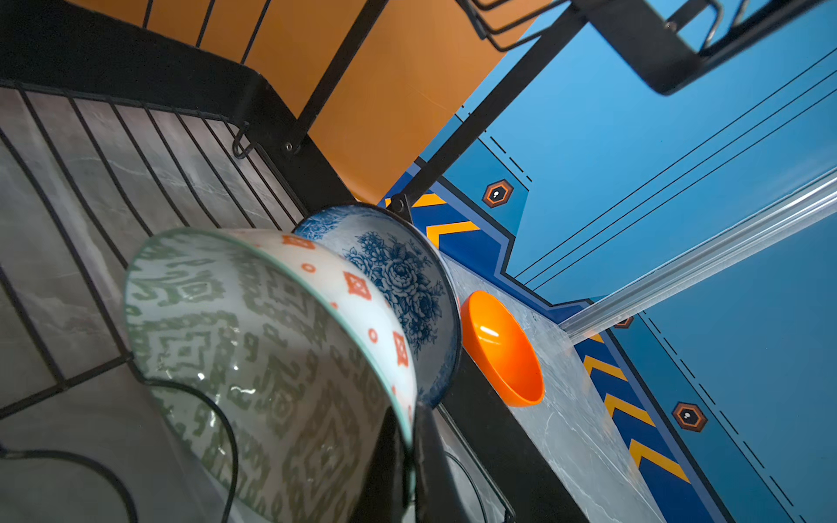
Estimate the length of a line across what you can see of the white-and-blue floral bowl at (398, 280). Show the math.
True size ≈ 9.9 cm
Edge pixels: (338, 206), (456, 364)
Apparent size = √((456 − 338)² + (364 − 206)²) = 197 px
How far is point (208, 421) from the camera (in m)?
0.129
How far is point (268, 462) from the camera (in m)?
0.128
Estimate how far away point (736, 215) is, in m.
0.541
